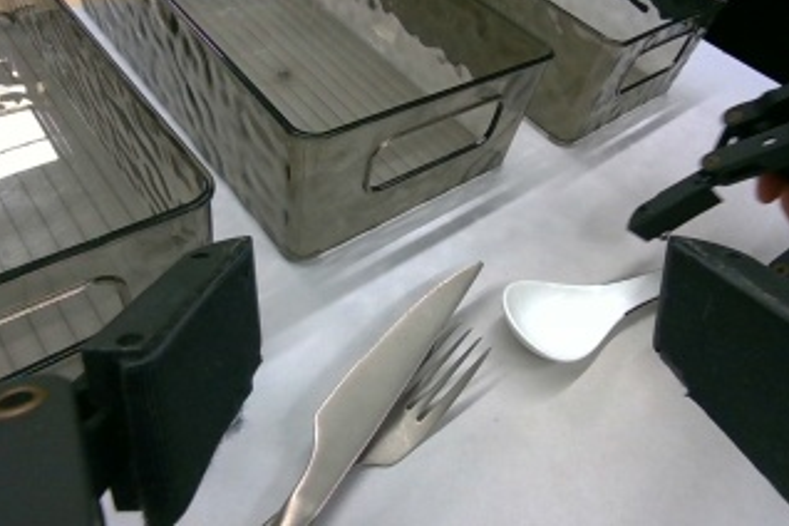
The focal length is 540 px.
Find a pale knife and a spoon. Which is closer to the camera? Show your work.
Pale knife: pixel (363, 395), depth ≈ 19.5 cm
Spoon: pixel (564, 316), depth ≈ 25.0 cm
Compare the depths: 19.5 < 25.0
Closer to the camera: pale knife
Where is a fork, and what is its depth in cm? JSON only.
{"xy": [418, 410], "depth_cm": 21.2}
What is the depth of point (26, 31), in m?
0.302
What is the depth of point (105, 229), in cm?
23.4
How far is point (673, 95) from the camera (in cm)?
42.9
